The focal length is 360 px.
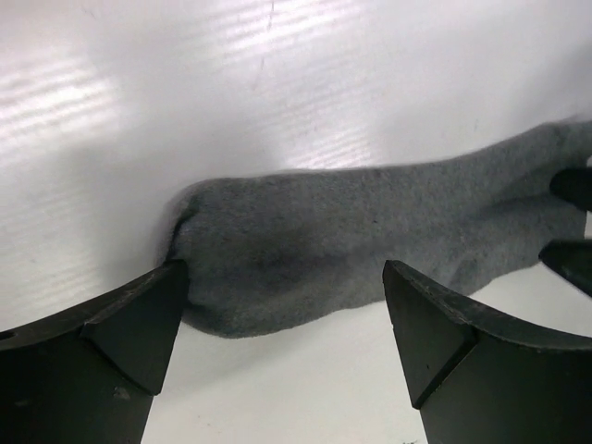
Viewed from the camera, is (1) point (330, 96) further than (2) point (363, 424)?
No

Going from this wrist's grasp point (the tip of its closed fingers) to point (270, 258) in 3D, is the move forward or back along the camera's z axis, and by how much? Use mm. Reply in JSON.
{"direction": "forward", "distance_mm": 21}

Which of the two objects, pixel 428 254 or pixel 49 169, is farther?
pixel 428 254

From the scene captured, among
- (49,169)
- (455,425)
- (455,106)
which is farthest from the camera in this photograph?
(455,106)

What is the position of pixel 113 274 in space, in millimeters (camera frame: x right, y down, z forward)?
(-77, 19, 149)

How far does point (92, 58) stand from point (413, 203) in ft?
0.497

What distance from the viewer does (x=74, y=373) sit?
7.5cm

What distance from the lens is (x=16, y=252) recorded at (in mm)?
133

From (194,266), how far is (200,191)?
0.032 m

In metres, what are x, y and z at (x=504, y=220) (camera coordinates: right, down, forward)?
(0.122, -0.004, 0.213)

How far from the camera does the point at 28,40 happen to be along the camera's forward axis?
0.113 m

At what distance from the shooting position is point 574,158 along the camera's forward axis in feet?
0.714

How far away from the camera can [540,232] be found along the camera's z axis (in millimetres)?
225

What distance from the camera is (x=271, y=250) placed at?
0.169 meters

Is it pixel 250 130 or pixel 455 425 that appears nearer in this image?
pixel 455 425

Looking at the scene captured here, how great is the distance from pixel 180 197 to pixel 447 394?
0.116 meters

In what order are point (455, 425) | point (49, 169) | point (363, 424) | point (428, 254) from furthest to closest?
1. point (363, 424)
2. point (428, 254)
3. point (49, 169)
4. point (455, 425)

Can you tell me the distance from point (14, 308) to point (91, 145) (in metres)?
0.072

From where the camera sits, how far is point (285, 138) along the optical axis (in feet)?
0.503

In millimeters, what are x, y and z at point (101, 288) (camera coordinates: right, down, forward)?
(-82, 25, 149)

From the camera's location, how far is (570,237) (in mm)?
237

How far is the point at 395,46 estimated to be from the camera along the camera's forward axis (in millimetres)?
155

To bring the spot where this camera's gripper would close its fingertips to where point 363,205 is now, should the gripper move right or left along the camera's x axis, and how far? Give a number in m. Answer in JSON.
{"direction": "right", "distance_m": 0.037}

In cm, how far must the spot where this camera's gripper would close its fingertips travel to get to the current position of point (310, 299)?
4.1

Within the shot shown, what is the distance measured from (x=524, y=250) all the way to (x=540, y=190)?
0.038 meters

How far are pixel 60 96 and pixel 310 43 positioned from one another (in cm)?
9.3

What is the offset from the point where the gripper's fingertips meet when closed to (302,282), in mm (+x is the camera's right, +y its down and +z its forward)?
(8, 11, 28)
